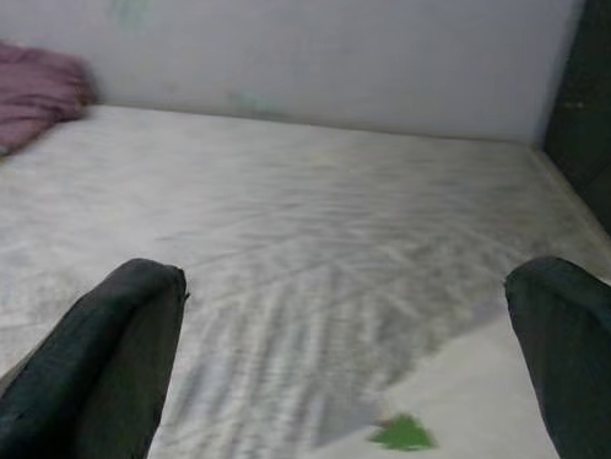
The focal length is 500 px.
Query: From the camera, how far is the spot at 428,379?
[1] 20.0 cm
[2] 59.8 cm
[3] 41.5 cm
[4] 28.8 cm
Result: [3] 41.5 cm
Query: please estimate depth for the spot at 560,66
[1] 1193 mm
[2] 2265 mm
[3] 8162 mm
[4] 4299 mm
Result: [1] 1193 mm
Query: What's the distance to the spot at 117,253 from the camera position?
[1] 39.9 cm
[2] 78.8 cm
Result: [2] 78.8 cm
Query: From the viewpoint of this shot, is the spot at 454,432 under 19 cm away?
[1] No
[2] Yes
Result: [1] No
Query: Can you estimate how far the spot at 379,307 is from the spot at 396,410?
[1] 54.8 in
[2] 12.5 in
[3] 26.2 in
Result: [2] 12.5 in
